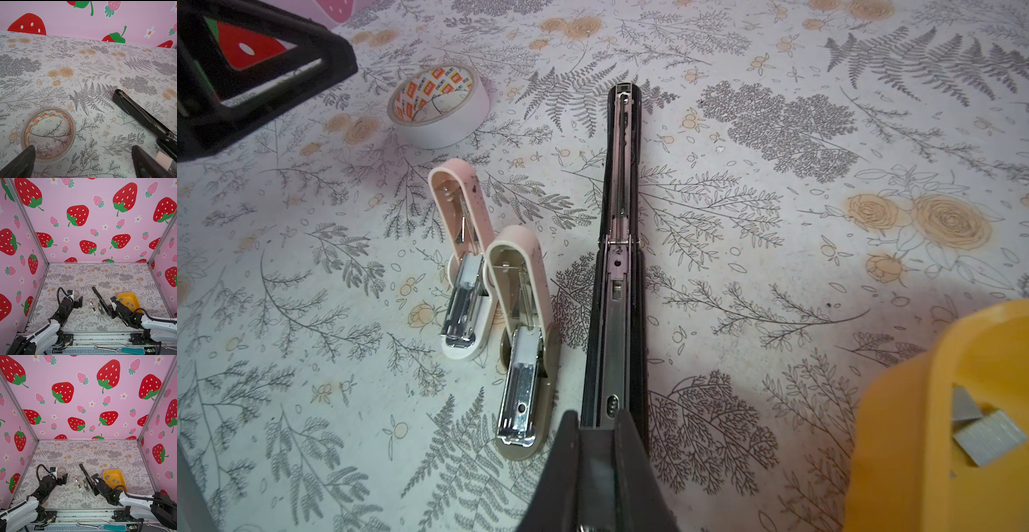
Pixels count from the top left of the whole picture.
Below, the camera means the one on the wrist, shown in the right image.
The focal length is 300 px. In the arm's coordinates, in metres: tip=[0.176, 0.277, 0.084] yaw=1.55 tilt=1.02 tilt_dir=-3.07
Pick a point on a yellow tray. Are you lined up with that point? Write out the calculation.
Yellow tray: at (896, 415)
Spot straight below the gripper: (594, 427)
Offset right in the picture ≈ 0.109 m
Offset up in the picture ≈ 0.004 m
Picture right, in the arm's axes = (cos(yaw), sin(yaw)) = (cos(1.55), sin(1.55)) = (0.021, 1.000)
Picture up, in the arm's axes = (-sin(yaw), cos(yaw)) = (-1.000, 0.021)
Move = offset right * picture right + offset up * picture up = 0.109 * (0.021, 1.000) + 0.004 * (-1.000, 0.021) = (-0.002, 0.109) m
New position = tip + move = (0.176, 0.277) + (-0.002, 0.109) = (0.174, 0.386) m
Length of the move = sqrt((-0.002)^2 + 0.109^2) = 0.109 m
Lined up (within 0.02 m)? 0.109 >= 0.02, so no
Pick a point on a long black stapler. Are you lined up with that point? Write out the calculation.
Long black stapler: at (616, 276)
Spot straight below the gripper: (594, 427)
Offset right in the picture ≈ 0.006 m
Offset up in the picture ≈ 0.074 m
Picture right, in the arm's axes = (cos(yaw), sin(yaw)) = (cos(1.55), sin(1.55)) = (0.021, 1.000)
Picture up, in the arm's axes = (-sin(yaw), cos(yaw)) = (-1.000, 0.021)
Move = offset right * picture right + offset up * picture up = 0.006 * (0.021, 1.000) + 0.074 * (-1.000, 0.021) = (-0.074, 0.008) m
New position = tip + move = (0.176, 0.277) + (-0.074, 0.008) = (0.102, 0.285) m
Length of the move = sqrt((-0.074)^2 + 0.008^2) = 0.074 m
Lined up (within 0.02 m)? 0.074 >= 0.02, so no
